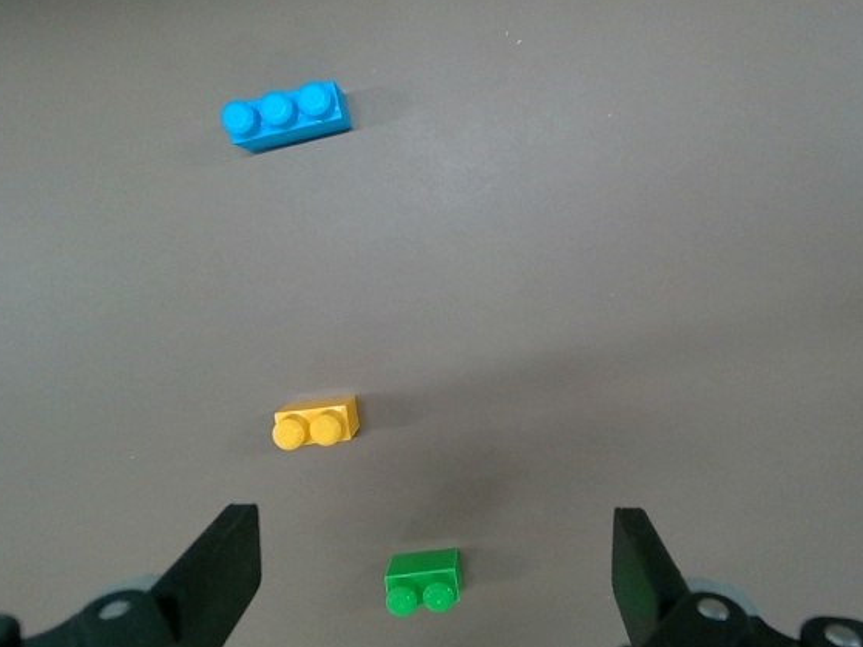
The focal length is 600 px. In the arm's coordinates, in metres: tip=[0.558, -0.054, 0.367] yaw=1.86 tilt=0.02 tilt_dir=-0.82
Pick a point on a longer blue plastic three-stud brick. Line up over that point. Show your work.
Longer blue plastic three-stud brick: pixel (281, 118)
Going straight down, the gripper lands at: (475, 322)
Gap right in the picture ≈ -0.151 m
Gap up in the picture ≈ 0.174 m
Picture right, in the arm's axes = (cos(yaw), sin(yaw)) = (cos(1.86), sin(1.86)) = (-0.285, 0.958)
Picture up, in the arm's axes = (-sin(yaw), cos(yaw)) = (-0.958, -0.285)
Move = gap right * picture right + gap up * picture up = -0.151 * (-0.285, 0.958) + 0.174 * (-0.958, -0.285) = (-0.124, -0.194) m
Target = tip + move = (0.558, -0.054) + (-0.124, -0.194) = (0.434, -0.248) m
Length of the move = sqrt((-0.124)^2 + (-0.194)^2) = 0.230 m
Lined up before the move (within 0.02 m)? 0.230 >= 0.02, so no
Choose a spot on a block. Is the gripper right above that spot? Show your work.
Block: pixel (419, 579)
Going straight down, the gripper lands at: (475, 322)
Gap right in the picture ≈ -0.051 m
Gap up in the picture ≈ -0.216 m
Picture right, in the arm's axes = (cos(yaw), sin(yaw)) = (cos(1.86), sin(1.86)) = (-0.285, 0.958)
Picture up, in the arm's axes = (-sin(yaw), cos(yaw)) = (-0.958, -0.285)
Move = gap right * picture right + gap up * picture up = -0.051 * (-0.285, 0.958) + (-0.216) * (-0.958, -0.285) = (0.221, 0.013) m
Target = tip + move = (0.558, -0.054) + (0.221, 0.013) = (0.779, -0.041) m
Length of the move = sqrt(0.221^2 + 0.013^2) = 0.221 m
Lined up (within 0.02 m)? 0.221 >= 0.02, so no
